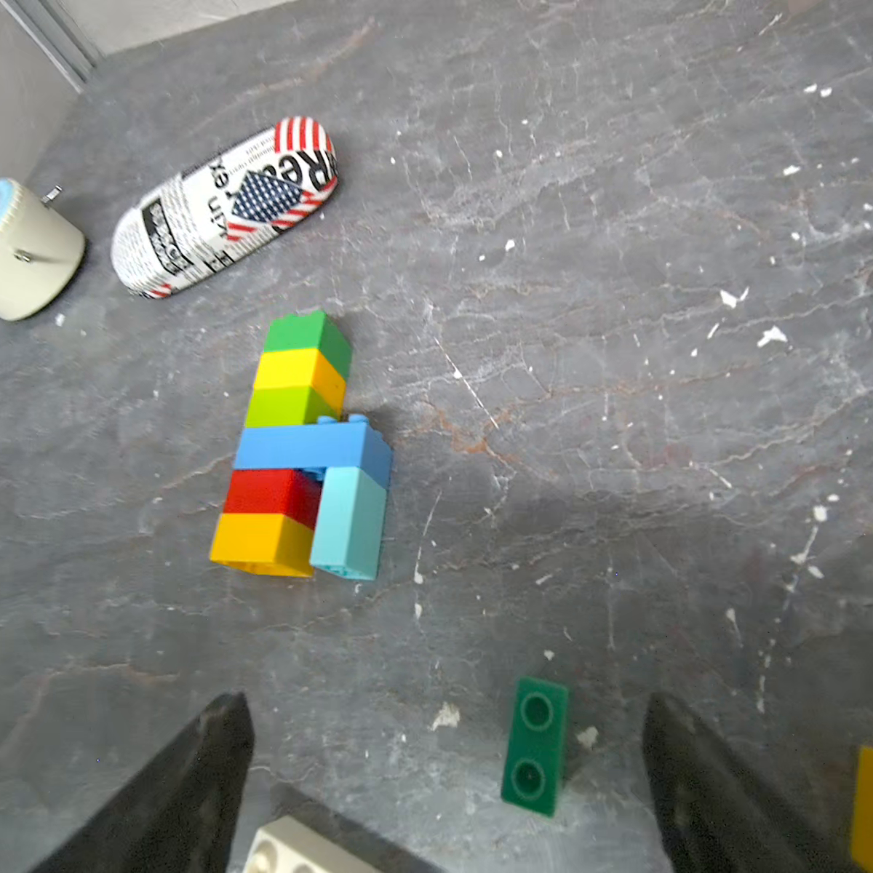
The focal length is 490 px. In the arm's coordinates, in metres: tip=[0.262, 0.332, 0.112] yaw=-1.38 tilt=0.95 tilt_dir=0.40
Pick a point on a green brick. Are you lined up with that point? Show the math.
Green brick: pixel (532, 743)
Spot straight below the gripper: (513, 709)
Error right in the image ≈ 0.005 m
Error up in the image ≈ -0.008 m
Image right, in the arm's axes = (cos(yaw), sin(yaw)) = (cos(-1.38), sin(-1.38)) = (0.190, -0.982)
Image up, in the arm's axes = (-sin(yaw), cos(yaw)) = (0.982, 0.190)
Move = error right × image right + error up × image up = 0.005 × (0.190, -0.982) + (-0.008) × (0.982, 0.190) = (-0.007, -0.006) m
Target = tip + move = (0.262, 0.332) + (-0.007, -0.006) = (0.255, 0.326) m
Length of the move = √((-0.007)² + (-0.006)²) = 0.009 m
Lined up (within 0.02 m)? 0.009 < 0.02, so yes
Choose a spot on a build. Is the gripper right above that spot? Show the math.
Build: pixel (303, 453)
Spot straight below the gripper: (513, 709)
Error right in the image ≈ -0.087 m
Error up in the image ≈ 0.091 m
Image right, in the arm's axes = (cos(yaw), sin(yaw)) = (cos(-1.38), sin(-1.38)) = (0.190, -0.982)
Image up, in the arm's axes = (-sin(yaw), cos(yaw)) = (0.982, 0.190)
Move = error right × image right + error up × image up = -0.087 × (0.190, -0.982) + 0.091 × (0.982, 0.190) = (0.073, 0.103) m
Target = tip + move = (0.262, 0.332) + (0.073, 0.103) = (0.335, 0.435) m
Length of the move = √(0.073² + 0.103²) = 0.126 m
Lined up (within 0.02 m)? 0.126 ≥ 0.02, so no
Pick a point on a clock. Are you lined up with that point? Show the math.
Clock: pixel (3, 249)
Spot straight below the gripper: (513, 709)
Error right in the image ≈ -0.326 m
Error up in the image ≈ 0.249 m
Image right, in the arm's axes = (cos(yaw), sin(yaw)) = (cos(-1.38), sin(-1.38)) = (0.190, -0.982)
Image up, in the arm's axes = (-sin(yaw), cos(yaw)) = (0.982, 0.190)
Move = error right × image right + error up × image up = -0.326 × (0.190, -0.982) + 0.249 × (0.982, 0.190) = (0.183, 0.367) m
Target = tip + move = (0.262, 0.332) + (0.183, 0.367) = (0.445, 0.699) m
Length of the move = √(0.183² + 0.367²) = 0.410 m
Lined up (within 0.02 m)? 0.410 ≥ 0.02, so no
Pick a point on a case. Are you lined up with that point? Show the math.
Case: pixel (226, 209)
Spot straight below the gripper: (513, 709)
Error right in the image ≈ -0.162 m
Error up in the image ≈ 0.248 m
Image right, in the arm's axes = (cos(yaw), sin(yaw)) = (cos(-1.38), sin(-1.38)) = (0.190, -0.982)
Image up, in the arm's axes = (-sin(yaw), cos(yaw)) = (0.982, 0.190)
Move = error right × image right + error up × image up = -0.162 × (0.190, -0.982) + 0.248 × (0.982, 0.190) = (0.213, 0.206) m
Target = tip + move = (0.262, 0.332) + (0.213, 0.206) = (0.475, 0.538) m
Length of the move = √(0.213² + 0.206²) = 0.296 m
Lined up (within 0.02 m)? 0.296 ≥ 0.02, so no
